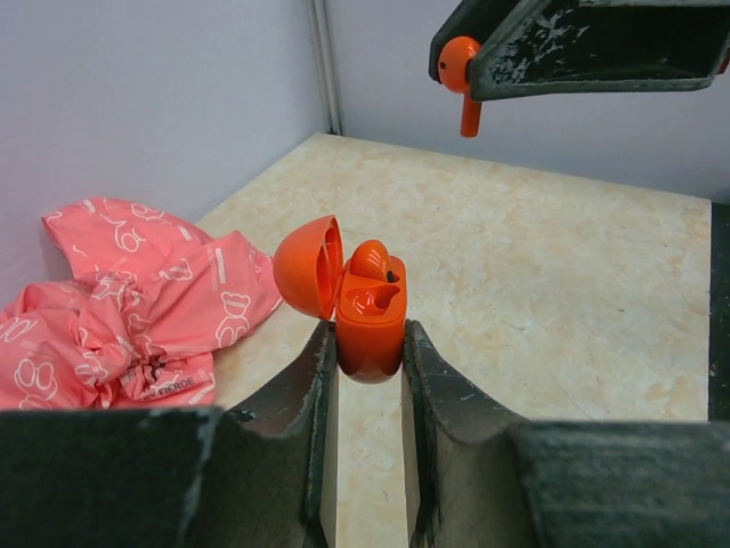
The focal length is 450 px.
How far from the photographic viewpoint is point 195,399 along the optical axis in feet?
1.42

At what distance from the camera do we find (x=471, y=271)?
0.57 m

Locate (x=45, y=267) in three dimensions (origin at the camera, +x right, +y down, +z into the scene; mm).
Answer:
(-407, -9, 551)

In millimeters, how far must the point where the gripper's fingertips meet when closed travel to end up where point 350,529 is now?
281

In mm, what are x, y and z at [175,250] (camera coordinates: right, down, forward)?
(-229, -28, 520)

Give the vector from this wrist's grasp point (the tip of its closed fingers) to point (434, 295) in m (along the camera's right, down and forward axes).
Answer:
(0.076, 0.006, 0.398)

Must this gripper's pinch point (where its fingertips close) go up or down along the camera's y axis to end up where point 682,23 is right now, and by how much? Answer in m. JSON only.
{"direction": "up", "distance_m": 0.097}

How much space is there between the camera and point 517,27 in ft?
0.39

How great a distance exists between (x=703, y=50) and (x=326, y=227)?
0.13 m

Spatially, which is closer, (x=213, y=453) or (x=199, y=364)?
(x=213, y=453)

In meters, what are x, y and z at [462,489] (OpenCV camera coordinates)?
(0.011, 0.026, 0.053)

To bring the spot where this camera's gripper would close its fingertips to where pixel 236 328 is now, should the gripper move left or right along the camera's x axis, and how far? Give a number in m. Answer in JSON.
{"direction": "left", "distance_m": 0.149}

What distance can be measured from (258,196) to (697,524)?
2.546 feet

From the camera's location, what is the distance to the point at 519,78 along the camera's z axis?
0.423ft

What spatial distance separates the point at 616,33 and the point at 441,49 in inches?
2.06

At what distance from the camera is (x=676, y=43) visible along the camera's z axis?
5.50 inches

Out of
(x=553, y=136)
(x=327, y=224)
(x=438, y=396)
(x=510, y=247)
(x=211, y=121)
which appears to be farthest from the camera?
(x=553, y=136)

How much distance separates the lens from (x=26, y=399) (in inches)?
15.72

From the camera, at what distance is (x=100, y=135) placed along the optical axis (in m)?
0.56

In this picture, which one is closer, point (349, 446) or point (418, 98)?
point (349, 446)

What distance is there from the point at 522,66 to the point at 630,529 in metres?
0.13

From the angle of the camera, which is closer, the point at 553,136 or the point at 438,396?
the point at 438,396

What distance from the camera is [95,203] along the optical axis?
55.4cm

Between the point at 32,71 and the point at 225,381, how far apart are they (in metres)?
0.40

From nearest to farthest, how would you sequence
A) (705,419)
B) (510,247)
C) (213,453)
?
(213,453) < (705,419) < (510,247)

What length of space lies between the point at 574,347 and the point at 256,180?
58.9 cm

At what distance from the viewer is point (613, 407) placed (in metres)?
0.42
